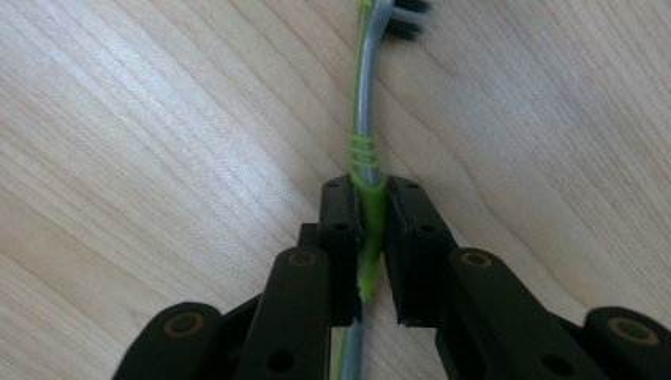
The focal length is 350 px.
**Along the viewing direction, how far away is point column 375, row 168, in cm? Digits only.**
8.9

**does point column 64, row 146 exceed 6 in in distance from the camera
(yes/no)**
no

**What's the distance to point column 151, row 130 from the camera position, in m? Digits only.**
0.102

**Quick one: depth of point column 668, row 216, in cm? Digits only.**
11.4

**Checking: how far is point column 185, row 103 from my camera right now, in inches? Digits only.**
3.9

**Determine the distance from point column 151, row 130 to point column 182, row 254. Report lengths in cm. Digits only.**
4.0

